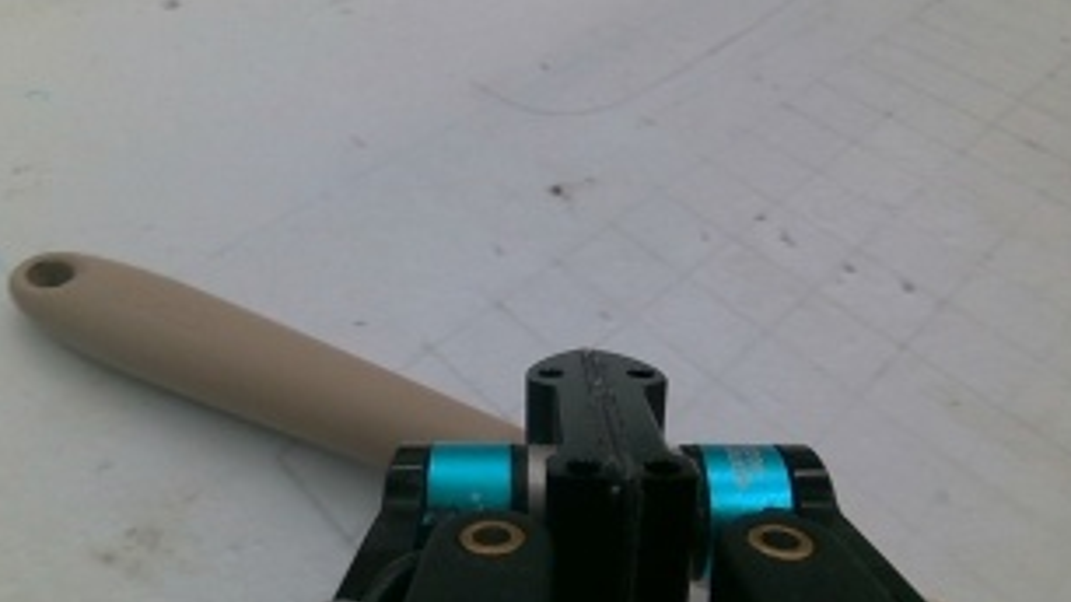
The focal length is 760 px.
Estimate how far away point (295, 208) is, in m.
0.19
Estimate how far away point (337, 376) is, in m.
0.14
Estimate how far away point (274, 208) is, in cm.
19.0
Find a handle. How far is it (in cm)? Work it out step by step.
Location: (211, 337)
Edge pixels: (242, 418), (278, 327)
Span in the image = sqrt((278 - 242)**2 + (418 - 327)**2) = 98 px
True span ~ 1.9 cm
Depth = focal length * true span / span in the image = 760 * 1.9 / 98 = 14.7 cm
